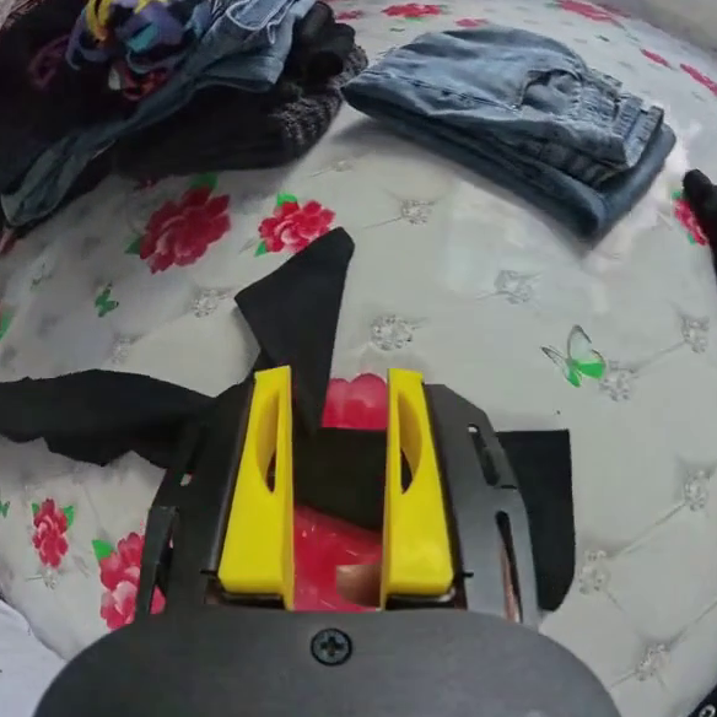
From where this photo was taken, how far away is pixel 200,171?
0.410 m.

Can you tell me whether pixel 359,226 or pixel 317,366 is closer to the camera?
Pixel 317,366.

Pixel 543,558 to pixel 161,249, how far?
0.486 m.

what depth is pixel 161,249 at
0.369 m.

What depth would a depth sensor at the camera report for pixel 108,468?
0.271 m.

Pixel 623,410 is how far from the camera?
0.226 m.

